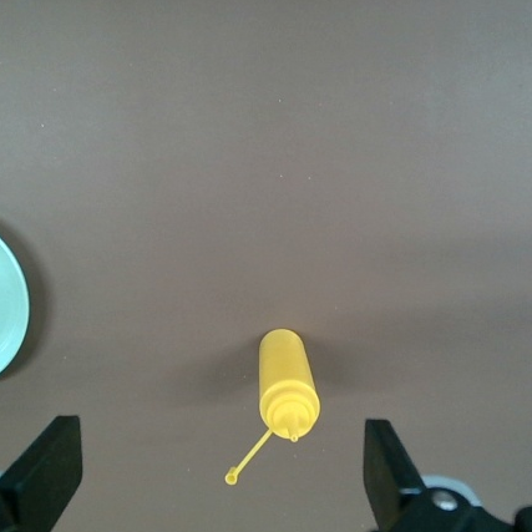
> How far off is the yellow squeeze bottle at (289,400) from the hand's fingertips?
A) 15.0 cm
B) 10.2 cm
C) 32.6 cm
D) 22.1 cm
D
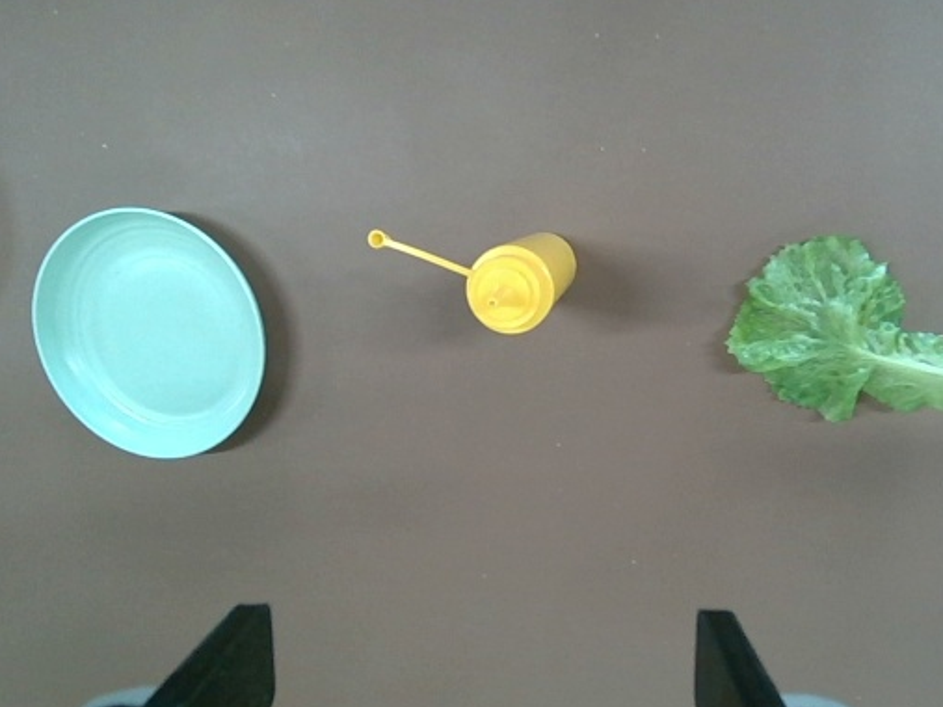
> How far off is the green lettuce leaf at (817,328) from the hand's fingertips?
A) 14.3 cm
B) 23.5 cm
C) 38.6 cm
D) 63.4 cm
C
